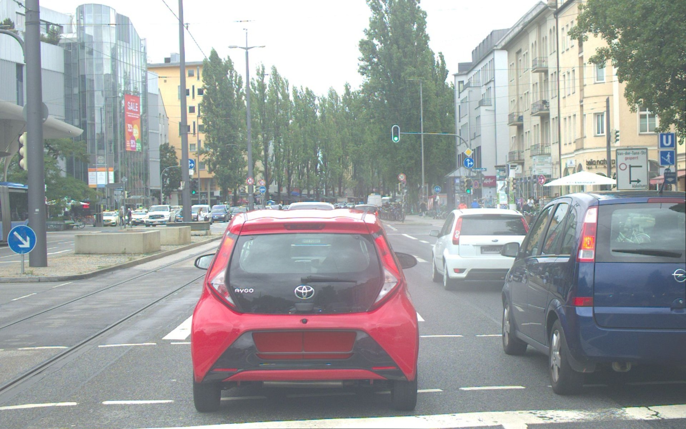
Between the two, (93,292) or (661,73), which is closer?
(93,292)

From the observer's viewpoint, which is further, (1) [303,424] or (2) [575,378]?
(2) [575,378]

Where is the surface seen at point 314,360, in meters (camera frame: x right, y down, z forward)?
(-0.18, 0.99, 8.17)

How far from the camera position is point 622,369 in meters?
8.78

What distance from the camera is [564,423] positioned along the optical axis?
27.9 ft

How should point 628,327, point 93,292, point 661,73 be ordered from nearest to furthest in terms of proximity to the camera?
point 628,327 → point 93,292 → point 661,73

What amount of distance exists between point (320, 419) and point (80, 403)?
206 centimetres

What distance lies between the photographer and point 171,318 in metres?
16.2

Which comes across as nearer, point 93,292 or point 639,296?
point 639,296

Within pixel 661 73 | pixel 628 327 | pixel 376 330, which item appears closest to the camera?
pixel 376 330

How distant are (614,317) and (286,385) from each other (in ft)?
8.08

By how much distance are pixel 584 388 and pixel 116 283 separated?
625 inches

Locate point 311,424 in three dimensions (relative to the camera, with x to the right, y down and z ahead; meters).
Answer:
(-0.20, 1.46, 8.40)

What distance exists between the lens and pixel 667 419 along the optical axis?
8711 mm

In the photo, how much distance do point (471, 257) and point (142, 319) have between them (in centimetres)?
684

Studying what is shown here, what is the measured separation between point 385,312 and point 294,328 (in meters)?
0.62

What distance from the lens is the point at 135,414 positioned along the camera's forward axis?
881cm

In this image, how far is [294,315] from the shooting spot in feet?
26.6

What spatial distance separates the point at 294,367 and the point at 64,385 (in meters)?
3.01

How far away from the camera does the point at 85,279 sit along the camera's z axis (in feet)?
82.0

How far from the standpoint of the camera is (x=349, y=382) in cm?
810

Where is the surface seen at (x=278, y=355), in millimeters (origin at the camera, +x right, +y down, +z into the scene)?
(-415, 961, 8181)

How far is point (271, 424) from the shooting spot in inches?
326
